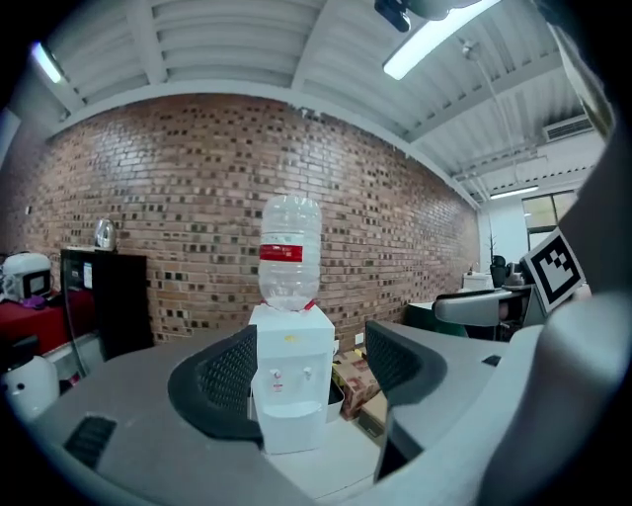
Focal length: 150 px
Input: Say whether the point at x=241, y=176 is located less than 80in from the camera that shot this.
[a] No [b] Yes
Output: [b]
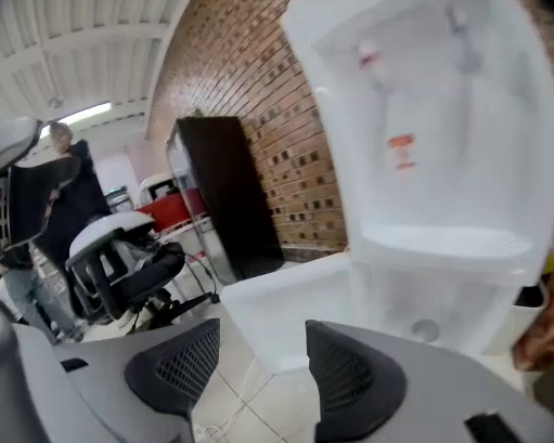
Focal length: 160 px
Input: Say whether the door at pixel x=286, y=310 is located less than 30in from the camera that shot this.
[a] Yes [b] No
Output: [a]
